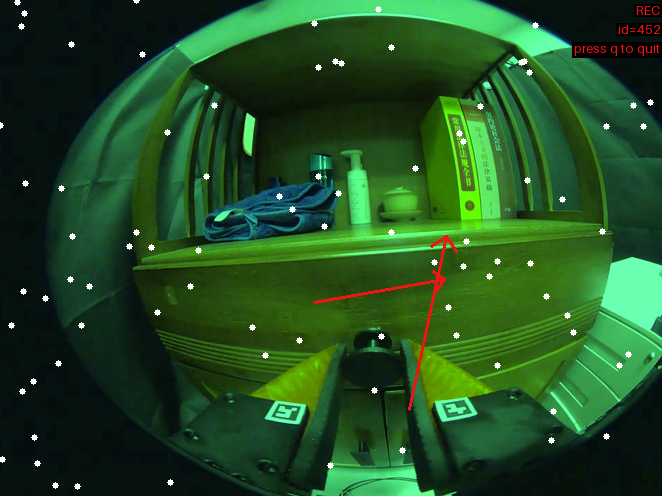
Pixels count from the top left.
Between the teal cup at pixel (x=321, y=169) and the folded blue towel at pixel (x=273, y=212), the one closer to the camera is the folded blue towel.
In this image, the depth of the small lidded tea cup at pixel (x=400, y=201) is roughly 402 mm.
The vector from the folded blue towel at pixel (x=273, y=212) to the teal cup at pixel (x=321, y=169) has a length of 235 mm.
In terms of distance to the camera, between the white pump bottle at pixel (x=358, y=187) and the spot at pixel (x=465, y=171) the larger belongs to the white pump bottle at pixel (x=358, y=187).
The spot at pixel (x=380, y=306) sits 146 mm from the camera.
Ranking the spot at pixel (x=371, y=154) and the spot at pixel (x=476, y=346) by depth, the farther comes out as the spot at pixel (x=371, y=154).
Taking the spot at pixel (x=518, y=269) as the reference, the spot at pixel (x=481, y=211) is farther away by 177 mm.
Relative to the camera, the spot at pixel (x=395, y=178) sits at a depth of 483 mm.
